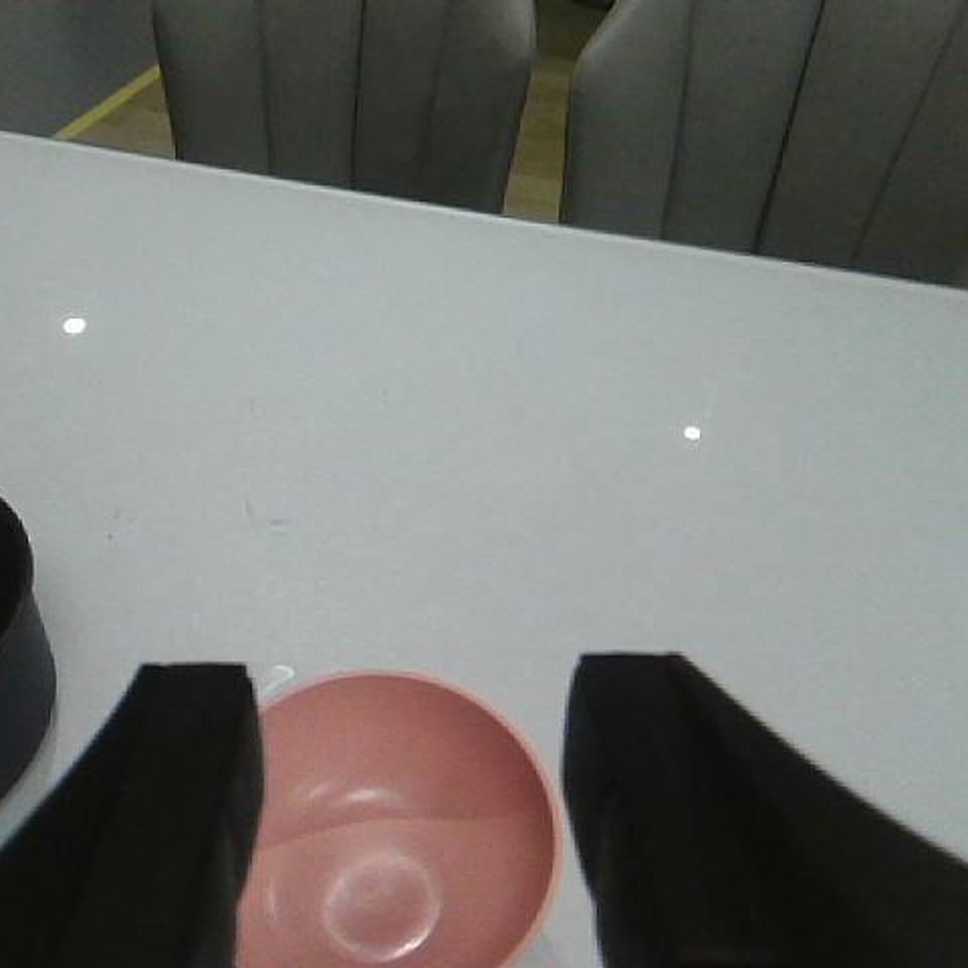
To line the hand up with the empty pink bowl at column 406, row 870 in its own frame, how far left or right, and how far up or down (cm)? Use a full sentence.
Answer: The in-plane displacement from the gripper axis to the empty pink bowl at column 406, row 870 amounts to 0.2 centimeters right and 21.9 centimeters down.
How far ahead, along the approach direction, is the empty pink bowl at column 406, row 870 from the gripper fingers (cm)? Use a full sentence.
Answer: Only counting the approach direction, the empty pink bowl at column 406, row 870 is forward of the fingertip plane by 21.4 centimeters.
